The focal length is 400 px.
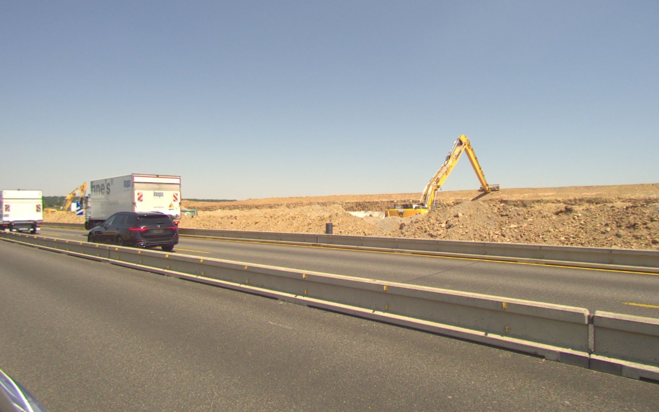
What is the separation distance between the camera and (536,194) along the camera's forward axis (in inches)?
1461

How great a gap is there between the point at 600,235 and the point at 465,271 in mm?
7993

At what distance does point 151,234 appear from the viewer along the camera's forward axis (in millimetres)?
12272

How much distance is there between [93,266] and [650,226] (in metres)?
17.5

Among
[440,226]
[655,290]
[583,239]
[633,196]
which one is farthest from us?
[633,196]

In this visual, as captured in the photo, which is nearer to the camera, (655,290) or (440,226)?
(655,290)

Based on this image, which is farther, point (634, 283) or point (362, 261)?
point (362, 261)

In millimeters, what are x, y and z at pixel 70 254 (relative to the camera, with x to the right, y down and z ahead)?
(-8836, 1618, 13700)

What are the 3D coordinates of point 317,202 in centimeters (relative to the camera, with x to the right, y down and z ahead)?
(-170, -54, 5701)

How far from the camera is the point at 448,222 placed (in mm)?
18169

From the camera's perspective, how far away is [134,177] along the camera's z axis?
1992cm

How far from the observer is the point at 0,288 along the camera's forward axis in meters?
8.07

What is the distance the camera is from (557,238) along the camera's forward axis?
1481 centimetres

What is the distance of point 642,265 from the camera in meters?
8.86

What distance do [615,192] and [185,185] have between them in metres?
34.0

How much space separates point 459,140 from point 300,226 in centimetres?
1840

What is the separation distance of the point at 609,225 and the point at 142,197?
2009cm

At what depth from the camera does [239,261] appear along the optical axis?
11793 mm

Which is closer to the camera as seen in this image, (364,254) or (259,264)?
(259,264)

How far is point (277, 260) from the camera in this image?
11695 mm

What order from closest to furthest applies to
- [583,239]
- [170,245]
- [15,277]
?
[15,277], [170,245], [583,239]

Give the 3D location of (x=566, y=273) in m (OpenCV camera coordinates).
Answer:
(5.22, 1.45, 8.59)

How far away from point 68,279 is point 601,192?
38.6m
